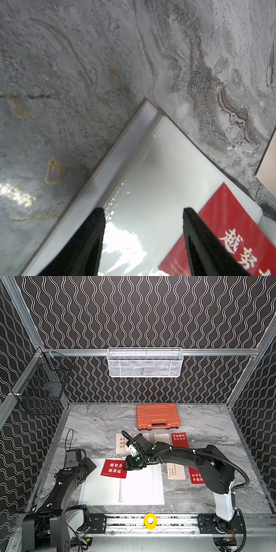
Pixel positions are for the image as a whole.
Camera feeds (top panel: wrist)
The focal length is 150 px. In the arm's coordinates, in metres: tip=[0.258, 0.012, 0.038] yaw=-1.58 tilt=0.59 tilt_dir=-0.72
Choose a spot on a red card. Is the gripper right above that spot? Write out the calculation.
Red card: pixel (233, 229)
Going straight down, the gripper lands at: (133, 201)
Offset right in the image ≈ 0.101 m
Offset up in the image ≈ -0.044 m
Image right, in the arm's axes = (cos(yaw), sin(yaw)) = (cos(-1.58), sin(-1.58)) = (-0.009, -1.000)
Image up, in the arm's axes = (-sin(yaw), cos(yaw)) = (1.000, -0.009)
Move = offset right × image right + offset up × image up = 0.101 × (-0.009, -1.000) + (-0.044) × (1.000, -0.009) = (-0.045, -0.101) m
Goal = tip + move = (0.258, 0.012) + (-0.045, -0.101) = (0.213, -0.089) m
Length of the move = √((-0.045)² + (-0.101)²) = 0.111 m
Lined up (within 0.02 m)? 0.111 ≥ 0.02, so no
